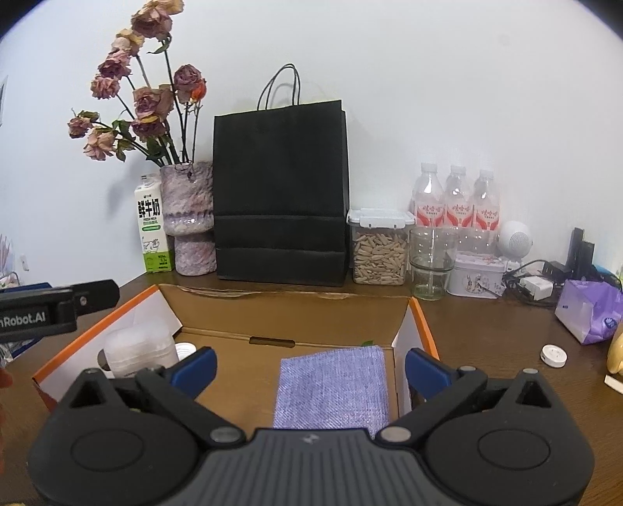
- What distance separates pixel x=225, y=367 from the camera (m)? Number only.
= 0.307
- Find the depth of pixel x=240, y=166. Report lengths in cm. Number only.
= 49.0
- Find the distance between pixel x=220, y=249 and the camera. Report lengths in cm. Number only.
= 54.7
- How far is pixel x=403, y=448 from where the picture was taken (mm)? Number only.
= 52
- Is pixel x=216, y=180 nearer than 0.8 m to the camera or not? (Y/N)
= Y
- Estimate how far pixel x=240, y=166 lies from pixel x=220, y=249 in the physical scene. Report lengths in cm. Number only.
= 16.5
